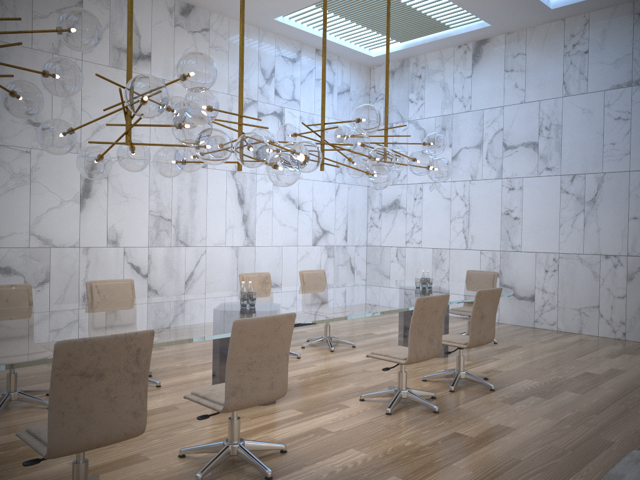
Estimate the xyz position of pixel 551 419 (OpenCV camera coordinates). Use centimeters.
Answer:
(191, 148, 458)

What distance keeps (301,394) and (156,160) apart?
8.16 ft

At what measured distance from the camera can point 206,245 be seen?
886 centimetres

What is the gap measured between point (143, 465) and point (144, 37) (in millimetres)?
6432

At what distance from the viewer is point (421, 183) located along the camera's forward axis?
10766mm

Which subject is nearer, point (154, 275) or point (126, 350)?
point (126, 350)

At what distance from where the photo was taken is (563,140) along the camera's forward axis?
886cm

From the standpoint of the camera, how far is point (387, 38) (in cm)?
643

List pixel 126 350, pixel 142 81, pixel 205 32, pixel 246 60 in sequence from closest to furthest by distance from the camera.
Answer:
pixel 126 350 → pixel 142 81 → pixel 205 32 → pixel 246 60

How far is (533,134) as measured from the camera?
362 inches

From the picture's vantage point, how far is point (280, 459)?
3670 millimetres

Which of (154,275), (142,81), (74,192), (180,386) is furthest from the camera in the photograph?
(154,275)

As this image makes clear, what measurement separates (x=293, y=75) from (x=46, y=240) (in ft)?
17.1

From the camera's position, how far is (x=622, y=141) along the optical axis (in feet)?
27.0

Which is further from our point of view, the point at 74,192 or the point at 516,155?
the point at 516,155

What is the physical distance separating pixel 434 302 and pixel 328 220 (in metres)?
6.28

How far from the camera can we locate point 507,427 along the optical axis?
438 centimetres

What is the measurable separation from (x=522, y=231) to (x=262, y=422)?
6.47 meters

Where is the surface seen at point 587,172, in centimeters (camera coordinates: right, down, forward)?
(414, -105, 860)

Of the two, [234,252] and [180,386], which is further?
[234,252]

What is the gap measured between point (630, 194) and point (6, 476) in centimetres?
834

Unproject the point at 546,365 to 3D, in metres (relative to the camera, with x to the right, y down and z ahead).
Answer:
(2.65, 1.47, 6.48)

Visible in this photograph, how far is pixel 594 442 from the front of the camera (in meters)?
4.09
